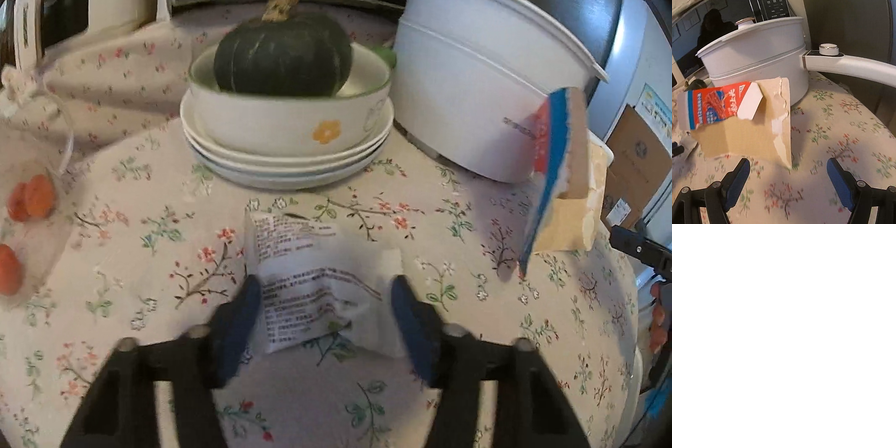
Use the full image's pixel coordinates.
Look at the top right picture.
Operator: Range to the white pot at column 758, row 62? Give it in millimetres. Format: JSON
Robot: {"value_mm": 165}
Operator: Range to the spot at pixel column 719, row 95? Give it in millimetres. Format: JSON
Robot: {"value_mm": 190}
Operator: Range to the spot at pixel column 771, row 160? Give it in millimetres. Format: JSON
Robot: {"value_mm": 177}
Operator: Range to the spot at pixel column 852, row 106? Give it in millimetres. Format: JSON
Robot: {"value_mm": 226}
Operator: Range to the spot at pixel column 845, row 223? Give it in millimetres. Format: JSON
Robot: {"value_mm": 83}
Operator: Range to the spot at pixel column 733, row 138? Give it in millimetres. Format: JSON
Robot: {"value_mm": 196}
Operator: What's the distance from my viewpoint to the spot at pixel column 867, row 171? Give it in millimetres. Format: JSON
Robot: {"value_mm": 125}
